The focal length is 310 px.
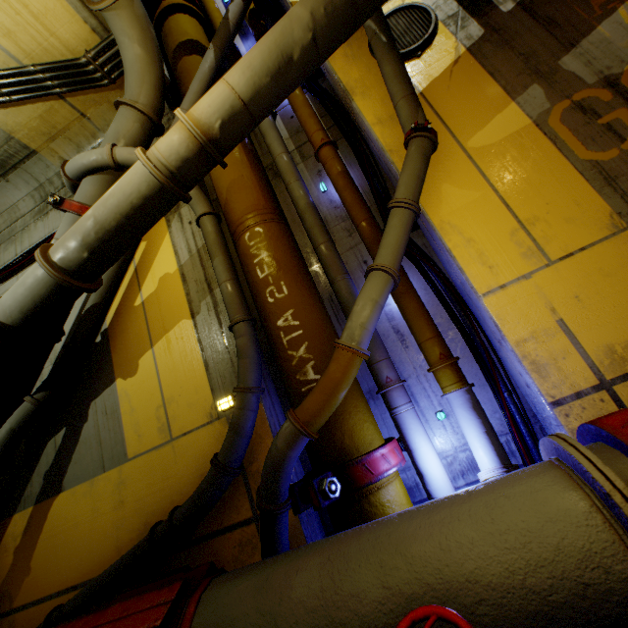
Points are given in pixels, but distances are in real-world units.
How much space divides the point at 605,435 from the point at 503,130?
3.02 metres

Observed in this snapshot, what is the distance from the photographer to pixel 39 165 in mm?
5352

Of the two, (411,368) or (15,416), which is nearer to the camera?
(411,368)

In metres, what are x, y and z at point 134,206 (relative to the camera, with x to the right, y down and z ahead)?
(-1.76, -1.06, 3.08)

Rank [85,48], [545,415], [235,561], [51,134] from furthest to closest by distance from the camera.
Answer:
1. [51,134]
2. [85,48]
3. [235,561]
4. [545,415]

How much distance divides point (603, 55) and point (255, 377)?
4725 millimetres

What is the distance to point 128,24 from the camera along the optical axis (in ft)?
12.5

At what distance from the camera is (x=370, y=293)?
8.84 ft

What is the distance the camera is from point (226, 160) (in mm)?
4023

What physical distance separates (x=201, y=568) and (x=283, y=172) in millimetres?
4207

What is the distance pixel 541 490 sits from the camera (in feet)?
5.30

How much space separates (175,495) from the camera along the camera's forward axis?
11.3ft

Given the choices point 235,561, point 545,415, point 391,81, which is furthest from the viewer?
point 391,81

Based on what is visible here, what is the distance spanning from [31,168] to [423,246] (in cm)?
654

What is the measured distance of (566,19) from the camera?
3309 millimetres

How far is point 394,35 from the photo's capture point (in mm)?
3898

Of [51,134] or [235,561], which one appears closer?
[235,561]

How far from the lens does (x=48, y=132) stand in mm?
5016

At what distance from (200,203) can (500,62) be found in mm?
3769

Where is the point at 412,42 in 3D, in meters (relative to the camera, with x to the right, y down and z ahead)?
(1.19, -3.28, 3.79)

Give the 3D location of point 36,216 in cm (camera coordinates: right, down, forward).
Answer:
(-487, -172, 552)

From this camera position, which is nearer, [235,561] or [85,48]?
[235,561]

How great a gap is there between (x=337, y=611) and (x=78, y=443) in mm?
3980
